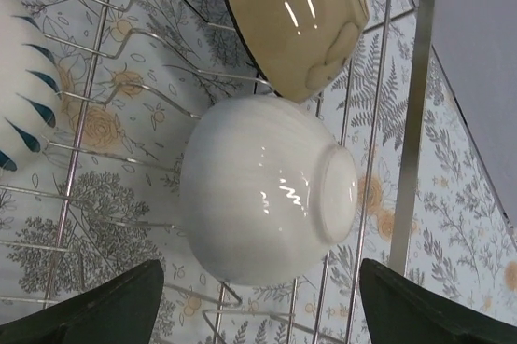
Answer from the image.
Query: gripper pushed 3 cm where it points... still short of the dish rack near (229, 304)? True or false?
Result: True
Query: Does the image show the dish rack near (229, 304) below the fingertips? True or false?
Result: True
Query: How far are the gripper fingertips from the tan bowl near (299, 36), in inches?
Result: ~5.0 in
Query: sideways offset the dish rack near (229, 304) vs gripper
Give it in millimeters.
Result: Left by 26 mm
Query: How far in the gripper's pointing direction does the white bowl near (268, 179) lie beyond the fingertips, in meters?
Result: ~0.048 m
